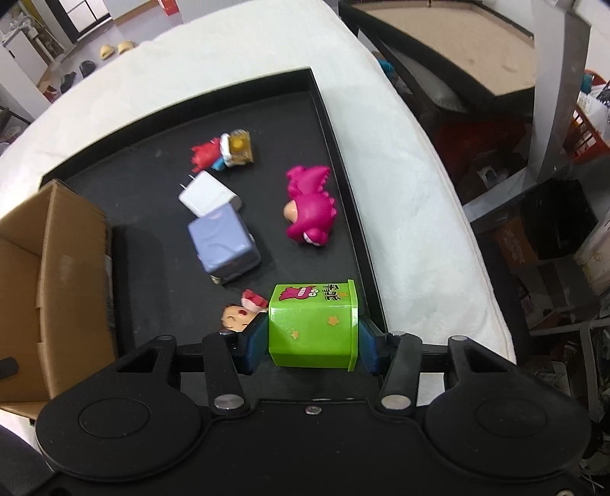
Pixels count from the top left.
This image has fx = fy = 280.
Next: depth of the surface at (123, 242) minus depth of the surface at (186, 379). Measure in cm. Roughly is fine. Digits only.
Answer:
5
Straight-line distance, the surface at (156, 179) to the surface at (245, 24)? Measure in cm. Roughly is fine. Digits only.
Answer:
33
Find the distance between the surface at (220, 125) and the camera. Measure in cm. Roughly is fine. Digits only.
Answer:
28
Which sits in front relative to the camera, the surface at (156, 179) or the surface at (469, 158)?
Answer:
surface at (156, 179)
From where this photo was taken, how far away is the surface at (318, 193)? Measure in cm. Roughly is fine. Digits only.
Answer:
22
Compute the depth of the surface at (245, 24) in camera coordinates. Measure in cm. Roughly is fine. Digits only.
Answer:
36
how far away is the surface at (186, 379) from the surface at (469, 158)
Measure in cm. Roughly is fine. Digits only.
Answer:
60
